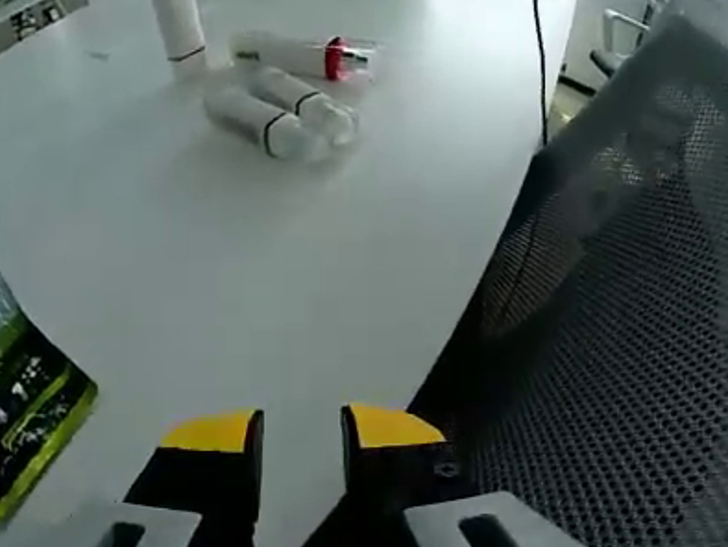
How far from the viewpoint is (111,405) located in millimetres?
158

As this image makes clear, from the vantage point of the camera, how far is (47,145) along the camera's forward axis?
0.284 m

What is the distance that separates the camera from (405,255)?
22.6 cm

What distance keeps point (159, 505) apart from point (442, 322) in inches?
6.51

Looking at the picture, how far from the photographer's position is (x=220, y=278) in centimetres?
20.9

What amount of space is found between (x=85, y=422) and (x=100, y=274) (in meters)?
0.096

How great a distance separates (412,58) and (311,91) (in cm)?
17.8

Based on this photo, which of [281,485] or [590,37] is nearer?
[281,485]

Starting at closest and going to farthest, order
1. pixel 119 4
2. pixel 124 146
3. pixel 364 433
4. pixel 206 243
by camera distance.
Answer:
pixel 364 433, pixel 206 243, pixel 124 146, pixel 119 4

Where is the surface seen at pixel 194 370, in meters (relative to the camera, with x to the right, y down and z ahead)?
(-0.081, 0.050, 0.176)

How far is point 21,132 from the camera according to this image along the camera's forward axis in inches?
11.86

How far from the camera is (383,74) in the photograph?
14.25 inches

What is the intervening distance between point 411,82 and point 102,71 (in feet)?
1.332

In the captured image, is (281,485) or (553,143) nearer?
(281,485)

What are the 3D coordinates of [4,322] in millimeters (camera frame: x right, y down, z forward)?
(-226, 41, 170)

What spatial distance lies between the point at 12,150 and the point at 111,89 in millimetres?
142

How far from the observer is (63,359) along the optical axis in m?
0.166

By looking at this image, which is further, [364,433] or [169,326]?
[169,326]

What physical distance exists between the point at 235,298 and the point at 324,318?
0.050 m

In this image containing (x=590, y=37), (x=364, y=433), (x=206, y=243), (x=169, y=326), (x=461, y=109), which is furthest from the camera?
(x=590, y=37)

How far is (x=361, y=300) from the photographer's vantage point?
20.7 cm

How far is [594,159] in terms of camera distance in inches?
9.29

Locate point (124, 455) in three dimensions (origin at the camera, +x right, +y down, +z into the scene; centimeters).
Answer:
(-10.8, 9.1, 14.5)
